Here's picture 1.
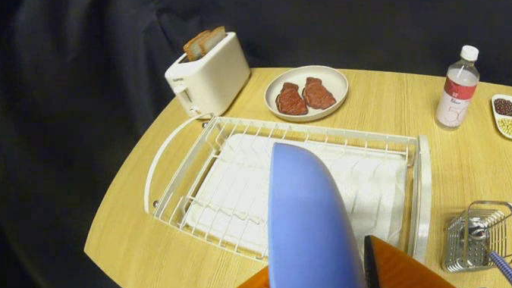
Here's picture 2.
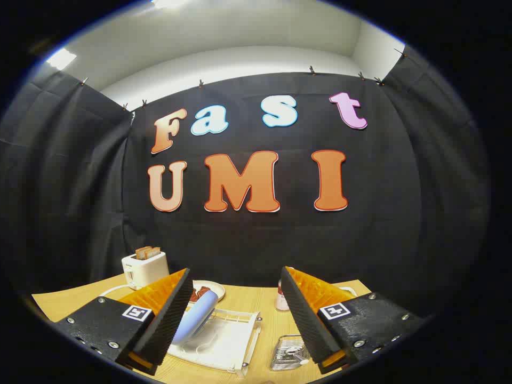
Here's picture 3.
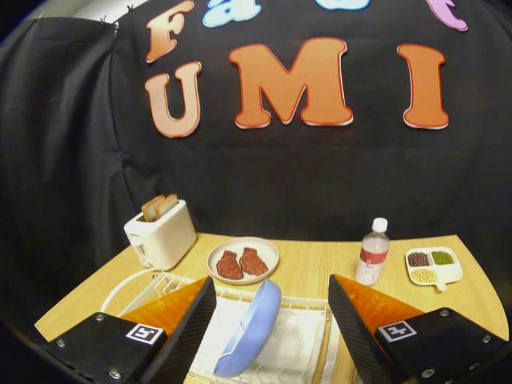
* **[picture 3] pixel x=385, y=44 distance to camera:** 0.402 metres
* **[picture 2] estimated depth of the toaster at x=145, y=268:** 0.490 metres
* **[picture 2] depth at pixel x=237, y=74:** 0.857 metres
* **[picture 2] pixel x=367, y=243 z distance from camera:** 0.657 metres
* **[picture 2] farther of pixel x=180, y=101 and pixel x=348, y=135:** pixel x=180, y=101
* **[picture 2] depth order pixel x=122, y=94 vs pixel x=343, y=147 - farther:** pixel x=122, y=94
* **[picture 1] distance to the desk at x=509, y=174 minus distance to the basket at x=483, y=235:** 0.044 metres
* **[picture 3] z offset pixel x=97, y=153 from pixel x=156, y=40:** 0.185 metres
